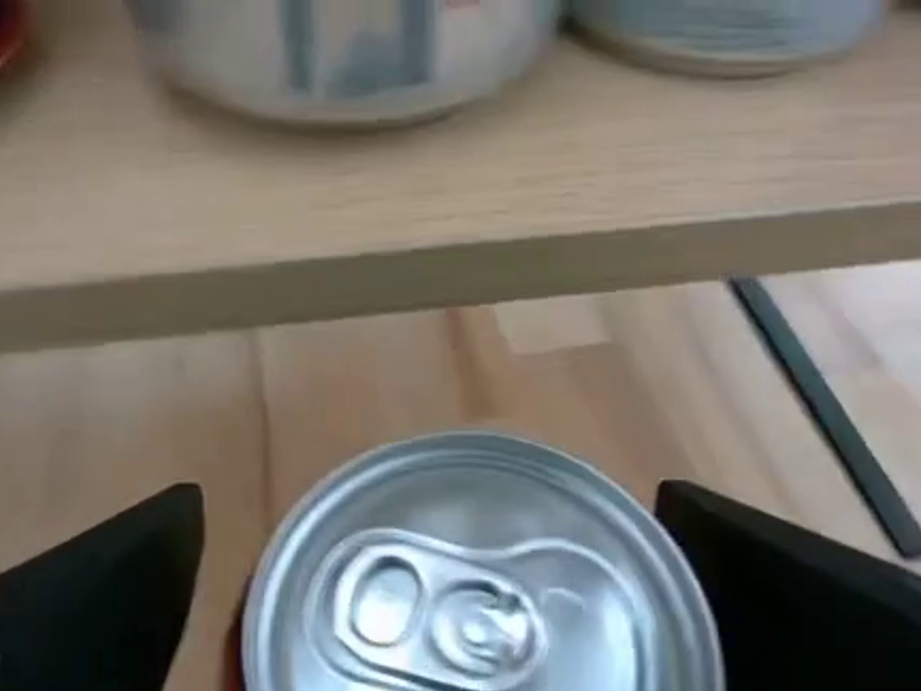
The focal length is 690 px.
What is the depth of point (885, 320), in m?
0.28
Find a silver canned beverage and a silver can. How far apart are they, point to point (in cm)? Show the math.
Silver canned beverage: at (730, 39), depth: about 10.6 cm
Silver can: at (322, 62), depth: about 8.8 cm
Offset in the image plane: about 6.3 cm
Depth offset = 10.6 - 8.8 = 1.8 cm
Total distance = sqrt(offset in the image plane^2 + depth offset^2) = sqrt(6.3^2 + 1.8^2) = 6.6 cm
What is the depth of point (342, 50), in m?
0.09
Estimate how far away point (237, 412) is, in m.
0.25
